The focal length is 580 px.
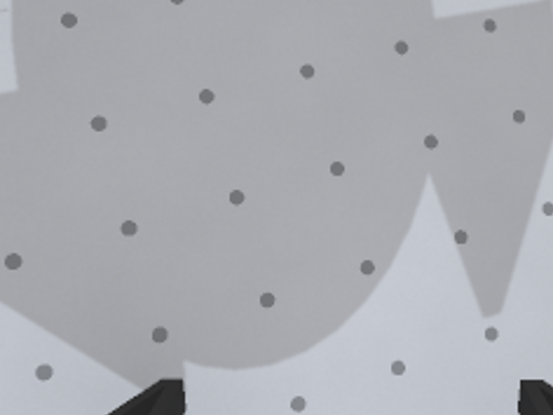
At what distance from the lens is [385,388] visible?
0.121 m

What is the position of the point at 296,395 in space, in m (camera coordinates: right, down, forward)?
(0.005, 0.038, 0.120)

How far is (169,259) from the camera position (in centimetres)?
12.1

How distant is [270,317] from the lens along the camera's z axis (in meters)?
0.121

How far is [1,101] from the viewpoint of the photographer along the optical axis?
122 millimetres

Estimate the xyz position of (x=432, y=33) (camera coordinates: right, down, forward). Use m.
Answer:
(0.036, -0.039, 0.127)

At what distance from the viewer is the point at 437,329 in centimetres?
12.2

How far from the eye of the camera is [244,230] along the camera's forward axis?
122 millimetres

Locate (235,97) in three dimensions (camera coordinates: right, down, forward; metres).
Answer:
(-0.008, -0.023, 0.124)

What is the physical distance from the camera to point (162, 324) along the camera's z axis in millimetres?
120

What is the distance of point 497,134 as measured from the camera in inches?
4.98

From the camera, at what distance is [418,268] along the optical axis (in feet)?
0.404
